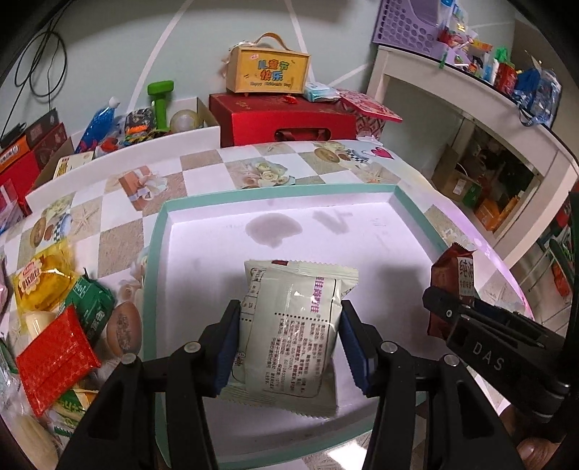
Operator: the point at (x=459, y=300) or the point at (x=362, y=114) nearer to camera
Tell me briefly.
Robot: Going with the point at (x=459, y=300).
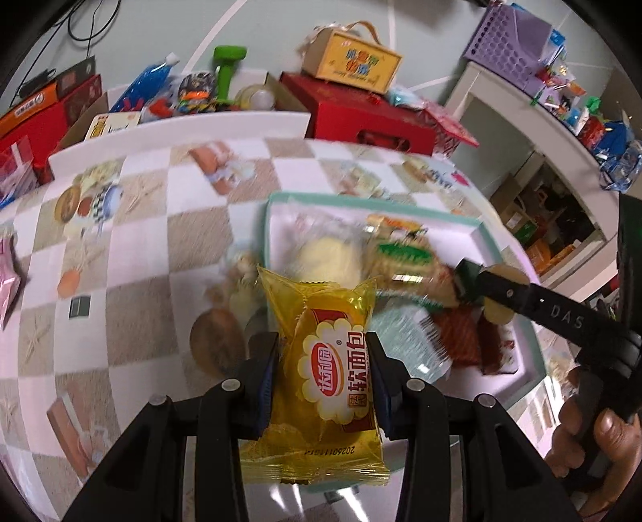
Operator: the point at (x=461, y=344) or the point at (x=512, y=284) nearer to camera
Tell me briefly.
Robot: Going with the point at (x=512, y=284).
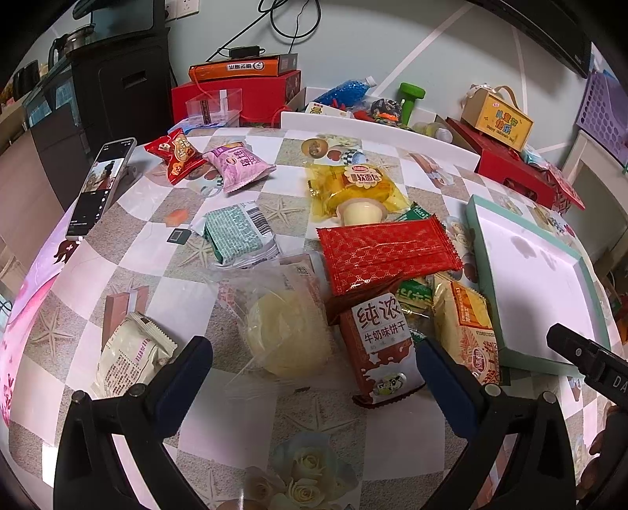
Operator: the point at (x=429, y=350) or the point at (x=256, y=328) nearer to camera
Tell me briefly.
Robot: Going with the point at (x=429, y=350).
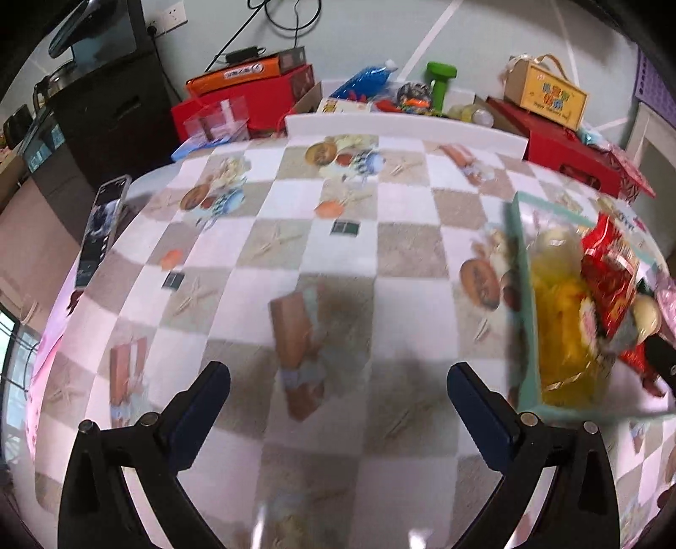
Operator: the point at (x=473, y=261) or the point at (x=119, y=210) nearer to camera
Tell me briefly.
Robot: Going with the point at (x=473, y=261).
